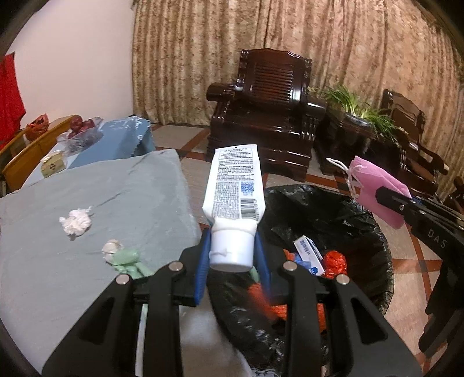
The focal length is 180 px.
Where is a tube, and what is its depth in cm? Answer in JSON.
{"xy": [235, 186], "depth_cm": 14.6}
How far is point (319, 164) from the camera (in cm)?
153.9
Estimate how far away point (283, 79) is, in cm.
142.2
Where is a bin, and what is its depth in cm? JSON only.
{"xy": [374, 232], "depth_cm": 26.2}
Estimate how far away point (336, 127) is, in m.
1.201
